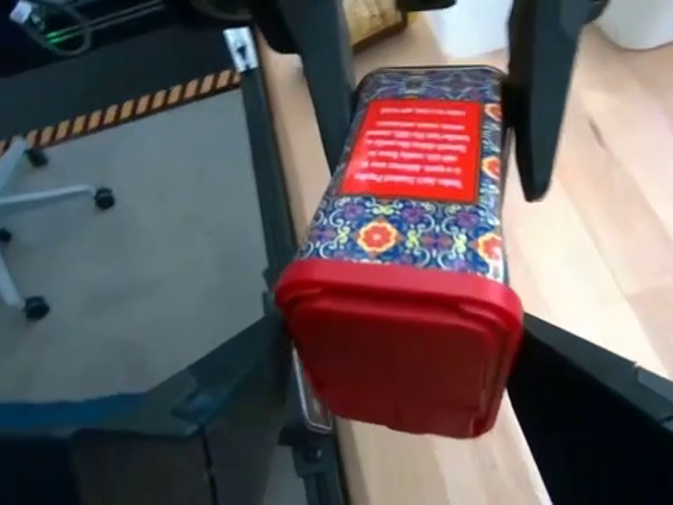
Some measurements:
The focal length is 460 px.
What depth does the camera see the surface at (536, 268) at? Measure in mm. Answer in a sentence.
The estimated depth of the surface at (536, 268) from the camera is 293 mm.
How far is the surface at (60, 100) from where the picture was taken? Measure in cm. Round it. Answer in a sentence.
The depth of the surface at (60, 100) is 171 cm.
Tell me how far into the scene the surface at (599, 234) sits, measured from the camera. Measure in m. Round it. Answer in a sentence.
Measured from the camera, the surface at (599, 234) is 0.30 m away.
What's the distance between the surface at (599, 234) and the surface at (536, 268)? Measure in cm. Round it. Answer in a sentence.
As the crow flies, the surface at (599, 234) to the surface at (536, 268) is 5 cm.
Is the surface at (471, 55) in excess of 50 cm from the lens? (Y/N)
N
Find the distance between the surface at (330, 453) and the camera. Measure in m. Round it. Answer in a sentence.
The camera is separated from the surface at (330, 453) by 0.26 m.
